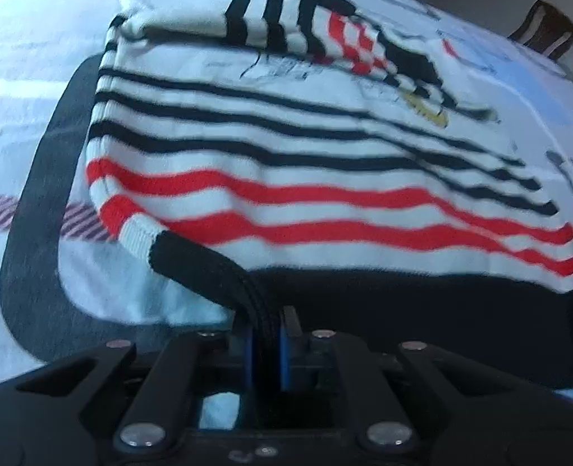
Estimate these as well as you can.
How far into the scene is the small knitted sweater near <306, 183>, counting from the camera?
[A] 13.9 cm
[B] 25.6 cm
Answer: B
closer to camera: the spot at <69, 29> or the spot at <510, 159>?
[A] the spot at <69, 29>
[B] the spot at <510, 159>
Answer: A
How far is the spot at <533, 304> from where the picture was taken?
[A] 192.7 cm
[B] 26.3 cm
[C] 99.2 cm
[D] 51.0 cm
Answer: B
